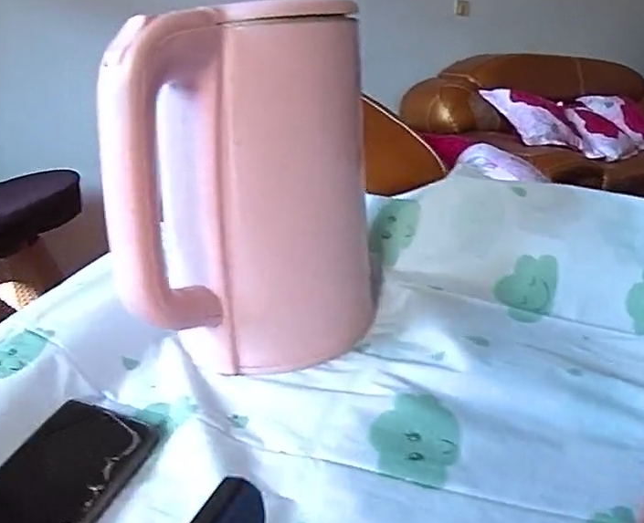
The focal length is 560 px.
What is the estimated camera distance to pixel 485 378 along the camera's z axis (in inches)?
11.61

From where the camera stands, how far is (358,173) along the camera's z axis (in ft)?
1.139

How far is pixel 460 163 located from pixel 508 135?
1.142 metres

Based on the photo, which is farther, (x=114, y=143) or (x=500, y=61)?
(x=500, y=61)

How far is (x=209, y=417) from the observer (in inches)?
11.50

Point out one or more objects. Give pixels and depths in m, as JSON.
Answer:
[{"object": "black phone", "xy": [31, 515], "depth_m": 0.224}, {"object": "pink kettle", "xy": [250, 191], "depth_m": 0.305}]

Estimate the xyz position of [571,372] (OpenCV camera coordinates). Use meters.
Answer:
(0.141, 0.063, 0.291)

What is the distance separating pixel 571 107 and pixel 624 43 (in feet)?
4.533

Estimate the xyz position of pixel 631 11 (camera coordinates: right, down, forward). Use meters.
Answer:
(2.116, -1.938, 3.360)

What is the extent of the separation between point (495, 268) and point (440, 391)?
144 mm

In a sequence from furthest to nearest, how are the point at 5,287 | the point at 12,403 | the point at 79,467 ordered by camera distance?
the point at 5,287
the point at 12,403
the point at 79,467

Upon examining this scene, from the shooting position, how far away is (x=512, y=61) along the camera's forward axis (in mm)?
2770

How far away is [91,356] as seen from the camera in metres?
0.342

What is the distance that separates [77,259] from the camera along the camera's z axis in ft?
7.311

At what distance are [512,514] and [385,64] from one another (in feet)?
8.819

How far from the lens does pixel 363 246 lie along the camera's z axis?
0.367 metres

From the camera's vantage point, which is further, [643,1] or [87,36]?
[643,1]

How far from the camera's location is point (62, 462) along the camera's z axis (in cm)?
25.9
